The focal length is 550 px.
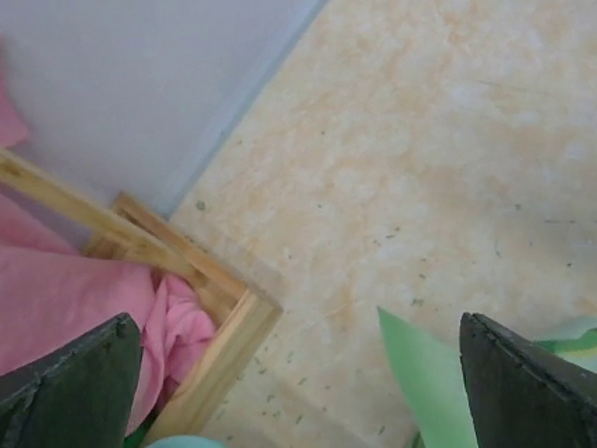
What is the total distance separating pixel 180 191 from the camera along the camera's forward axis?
66.0 cm

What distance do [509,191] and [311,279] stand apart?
0.202m

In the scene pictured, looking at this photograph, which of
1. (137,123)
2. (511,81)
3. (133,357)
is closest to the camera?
(133,357)

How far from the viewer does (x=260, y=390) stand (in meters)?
0.517

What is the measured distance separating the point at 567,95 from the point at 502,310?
0.210 metres

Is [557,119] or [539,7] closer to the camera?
[557,119]

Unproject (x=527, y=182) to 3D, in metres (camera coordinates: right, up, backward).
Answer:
(0.205, 0.037, -0.489)

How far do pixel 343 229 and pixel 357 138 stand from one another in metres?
0.104

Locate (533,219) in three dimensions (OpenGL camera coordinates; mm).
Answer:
(204, 3, -474)

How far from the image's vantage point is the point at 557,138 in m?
0.493

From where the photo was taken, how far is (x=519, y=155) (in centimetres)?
50.2

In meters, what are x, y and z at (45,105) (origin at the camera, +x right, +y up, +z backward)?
(-0.243, 0.113, -0.528)

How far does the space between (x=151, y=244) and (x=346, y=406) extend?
0.230 m

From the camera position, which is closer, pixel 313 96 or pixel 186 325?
pixel 186 325

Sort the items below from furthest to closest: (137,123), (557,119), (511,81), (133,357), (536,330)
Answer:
(137,123) > (511,81) > (557,119) > (536,330) > (133,357)

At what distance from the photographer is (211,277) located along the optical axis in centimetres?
52.7

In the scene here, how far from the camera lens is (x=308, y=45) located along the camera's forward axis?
2.180ft

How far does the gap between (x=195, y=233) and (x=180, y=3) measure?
0.245 meters

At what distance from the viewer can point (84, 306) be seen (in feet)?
1.635

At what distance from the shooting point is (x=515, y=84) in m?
0.532

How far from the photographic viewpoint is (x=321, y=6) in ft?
2.238

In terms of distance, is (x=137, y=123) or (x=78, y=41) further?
(x=137, y=123)

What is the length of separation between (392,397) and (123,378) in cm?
37.0
